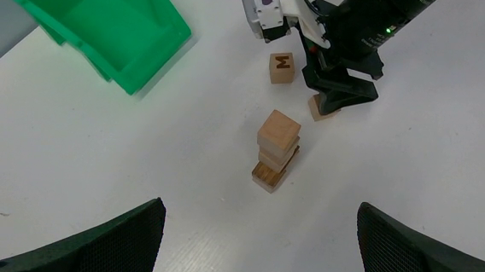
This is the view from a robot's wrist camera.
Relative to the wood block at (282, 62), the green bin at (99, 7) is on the left in the image.
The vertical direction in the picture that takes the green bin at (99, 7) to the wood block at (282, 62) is down.
